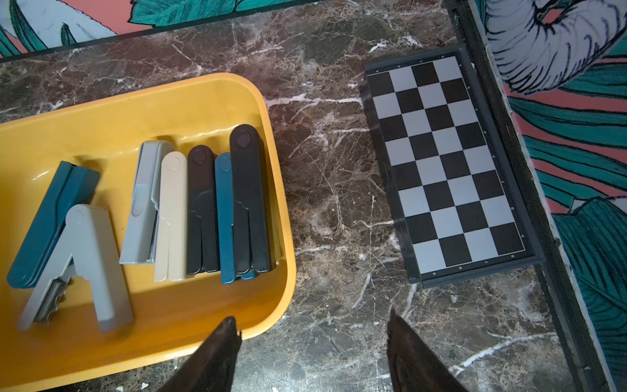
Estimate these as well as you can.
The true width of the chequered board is 117 mm.
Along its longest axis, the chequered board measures 224 mm.
